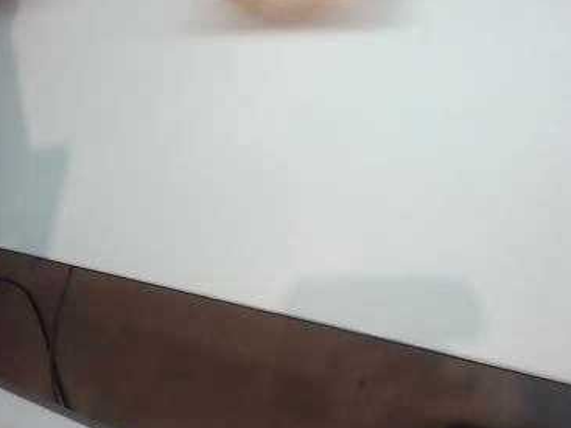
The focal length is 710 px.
What's farther from the viewpoint: the point at (49,349) or the point at (518,229)?
Answer: the point at (49,349)
Distance between the point at (129,403) and the point at (49,349) please
Answer: 30.5 centimeters
Who's farther from the camera here, the point at (45,165) or the point at (344,50)?
Answer: the point at (45,165)
Next, the distance between the point at (344,50) and the point at (234,178).
Answer: 9.0 centimeters
How far back from the lens is the point at (234,178)?
Answer: 38.8 centimeters
Is the separation between the point at (129,403) and the camera under 80 centimeters?
Answer: no
